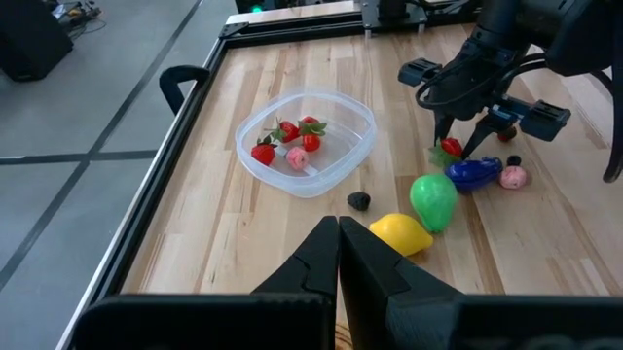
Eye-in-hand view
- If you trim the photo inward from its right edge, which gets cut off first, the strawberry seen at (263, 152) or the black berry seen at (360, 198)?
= the black berry
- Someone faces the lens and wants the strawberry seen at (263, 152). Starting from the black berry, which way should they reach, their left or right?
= right
